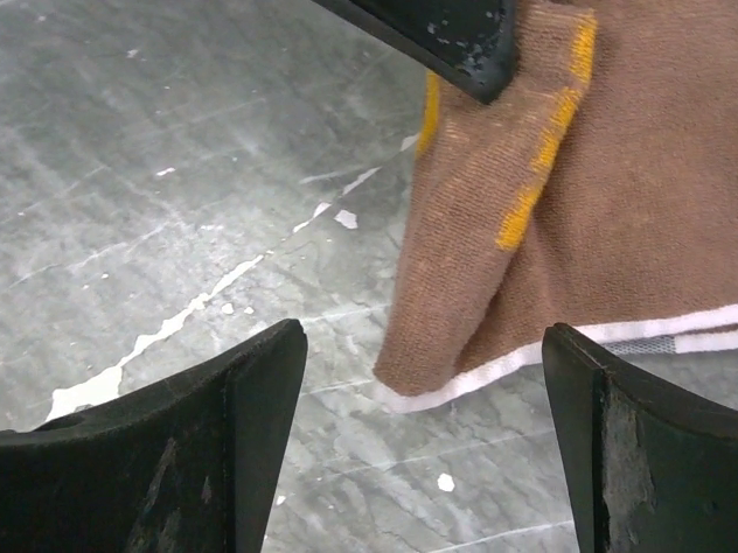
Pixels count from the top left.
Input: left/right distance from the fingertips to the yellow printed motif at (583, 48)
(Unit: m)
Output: right by 0.044
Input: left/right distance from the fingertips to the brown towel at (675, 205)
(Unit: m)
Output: right by 0.086
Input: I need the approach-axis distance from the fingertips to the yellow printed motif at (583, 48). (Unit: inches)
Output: 2.2
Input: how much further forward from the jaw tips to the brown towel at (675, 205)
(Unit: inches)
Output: 1.9
